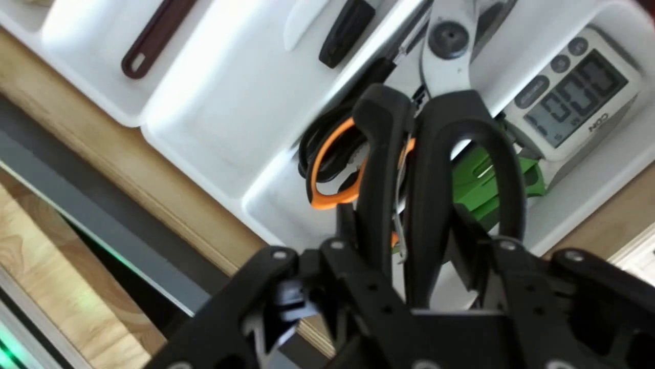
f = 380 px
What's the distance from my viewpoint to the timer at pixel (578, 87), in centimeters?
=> 26.3 cm.
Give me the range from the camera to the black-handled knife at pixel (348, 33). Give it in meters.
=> 0.270 m from the camera.
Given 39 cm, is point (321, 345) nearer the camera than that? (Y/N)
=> Y
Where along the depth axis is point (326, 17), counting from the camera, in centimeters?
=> It's roughly 27.8 cm from the lens.
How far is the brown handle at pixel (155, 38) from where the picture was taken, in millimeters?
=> Its depth is about 292 mm.
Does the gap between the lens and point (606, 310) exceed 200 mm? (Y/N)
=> N
